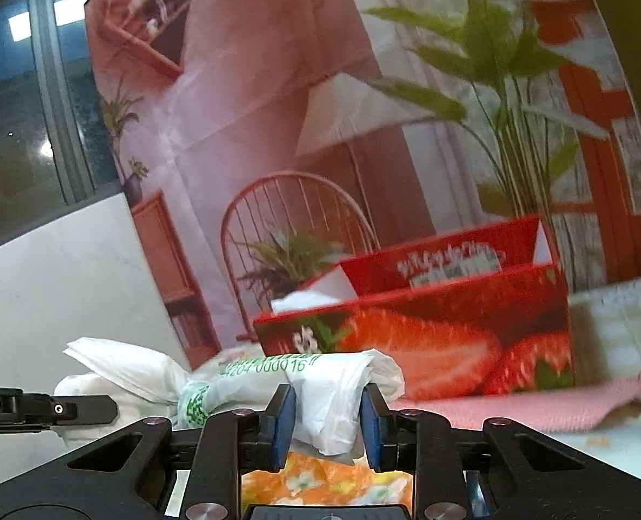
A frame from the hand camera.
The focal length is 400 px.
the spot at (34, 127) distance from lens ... 1275 millimeters
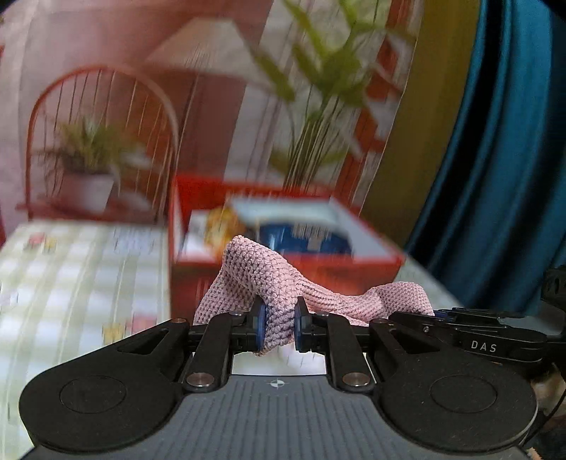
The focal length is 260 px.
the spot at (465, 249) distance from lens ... 594 millimeters
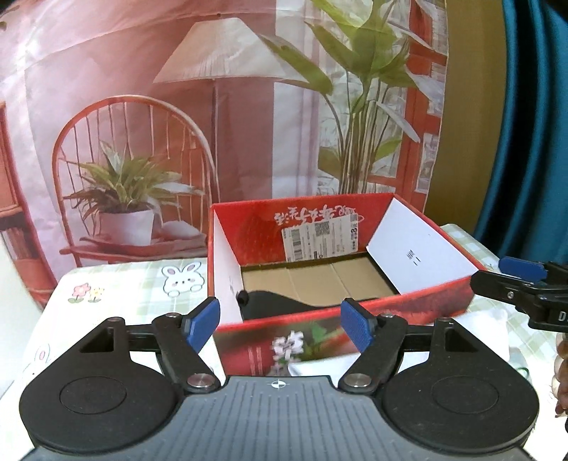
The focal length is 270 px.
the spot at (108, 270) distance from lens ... 430 millimeters
